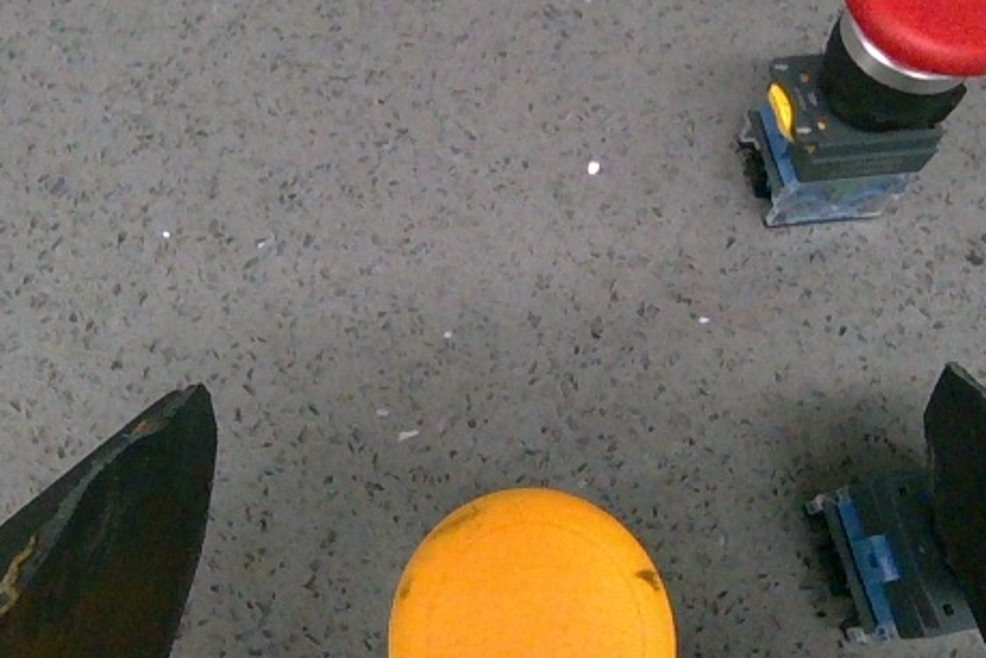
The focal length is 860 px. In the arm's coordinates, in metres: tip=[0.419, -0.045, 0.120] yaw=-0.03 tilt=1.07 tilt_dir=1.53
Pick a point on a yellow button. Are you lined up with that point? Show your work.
Yellow button: at (531, 616)
Spot straight below the gripper: (500, 545)
Error right in the picture ≈ -0.001 m
Error up in the picture ≈ -0.023 m
Picture right, in the arm's axes = (cos(yaw), sin(yaw)) = (cos(-0.03), sin(-0.03)) = (1.000, -0.030)
Picture up, in the arm's axes = (-sin(yaw), cos(yaw)) = (0.030, 1.000)
Move = error right · picture right + error up · picture up = -0.001 · (1.000, -0.030) + (-0.023) · (0.030, 1.000) = (-0.002, -0.023) m
New position = tip + move = (0.419, -0.045) + (-0.002, -0.023) = (0.417, -0.068) m
Length of the move = √((-0.002)² + (-0.023)²) = 0.023 m
Lined up (within 0.02 m)? 0.023 ≥ 0.02, so no
